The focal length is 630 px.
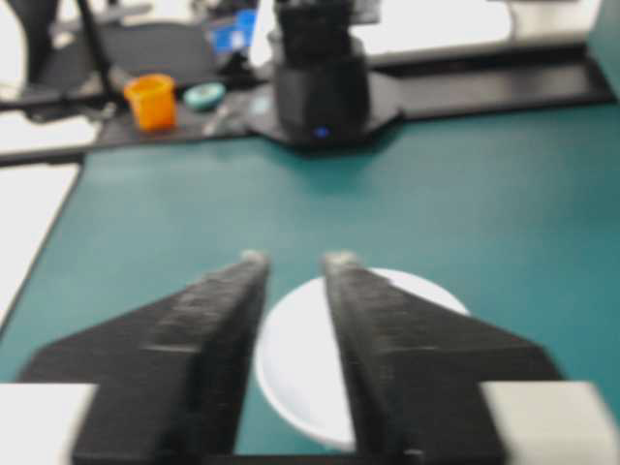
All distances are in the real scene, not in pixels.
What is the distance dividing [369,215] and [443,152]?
0.494 ft

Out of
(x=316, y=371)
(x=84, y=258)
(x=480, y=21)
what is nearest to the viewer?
(x=316, y=371)

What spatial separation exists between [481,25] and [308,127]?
45.4 centimetres

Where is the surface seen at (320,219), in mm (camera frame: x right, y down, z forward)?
(15, -23, 668)

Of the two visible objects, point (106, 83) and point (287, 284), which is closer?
point (287, 284)

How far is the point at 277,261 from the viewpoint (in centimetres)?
62.0

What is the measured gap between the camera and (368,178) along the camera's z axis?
2.370 feet

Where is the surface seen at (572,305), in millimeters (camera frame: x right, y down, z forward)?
(225, 54, 534)

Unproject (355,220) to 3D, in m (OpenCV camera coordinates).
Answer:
(0.051, -0.022, 0.660)

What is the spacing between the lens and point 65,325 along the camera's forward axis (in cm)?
58.0

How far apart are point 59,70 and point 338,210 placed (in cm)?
106.8

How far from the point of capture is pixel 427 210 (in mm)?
661

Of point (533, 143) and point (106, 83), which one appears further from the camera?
point (106, 83)

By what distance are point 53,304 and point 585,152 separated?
59.5 cm

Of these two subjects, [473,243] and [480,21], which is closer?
[473,243]

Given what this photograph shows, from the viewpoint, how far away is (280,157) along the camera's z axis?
0.78m

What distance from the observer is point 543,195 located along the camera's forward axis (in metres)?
0.66

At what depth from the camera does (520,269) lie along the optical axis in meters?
0.57

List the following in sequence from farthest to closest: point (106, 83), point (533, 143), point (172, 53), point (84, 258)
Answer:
point (172, 53), point (106, 83), point (533, 143), point (84, 258)

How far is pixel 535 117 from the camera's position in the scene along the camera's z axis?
31.27 inches

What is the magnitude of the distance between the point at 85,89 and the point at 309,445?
0.69m

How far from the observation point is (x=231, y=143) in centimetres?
82.1

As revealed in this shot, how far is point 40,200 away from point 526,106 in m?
0.62
